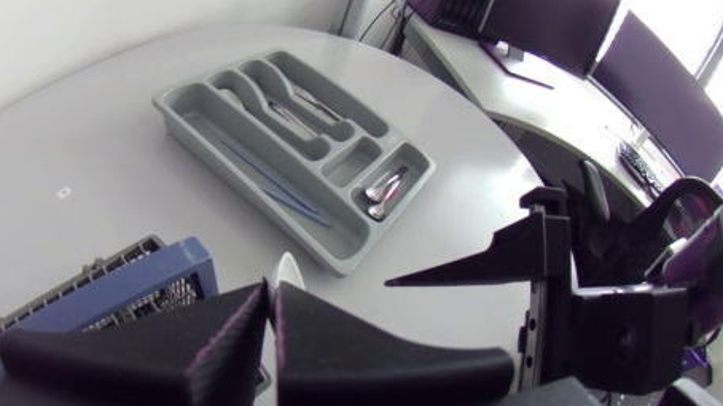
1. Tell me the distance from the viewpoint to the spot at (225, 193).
The estimated depth of the spot at (225, 193) from the camera is 17.4 inches.
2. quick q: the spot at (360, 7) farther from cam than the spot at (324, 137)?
yes
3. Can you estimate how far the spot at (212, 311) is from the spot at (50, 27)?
distance from the spot at (50, 27) to the spot at (212, 311) is roughly 25.8 inches
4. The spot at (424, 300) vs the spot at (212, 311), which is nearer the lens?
Of the two, the spot at (424, 300) and the spot at (212, 311), the one nearest the camera is the spot at (212, 311).
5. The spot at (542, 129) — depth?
The distance between the lens and the spot at (542, 129) is 38.8 inches.
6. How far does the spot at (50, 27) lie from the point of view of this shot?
The range from the camera to the spot at (50, 27) is 15.1 inches.
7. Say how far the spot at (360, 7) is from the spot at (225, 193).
Measured in 3D, the distance from the spot at (360, 7) to the spot at (225, 193) is 25.4 inches.
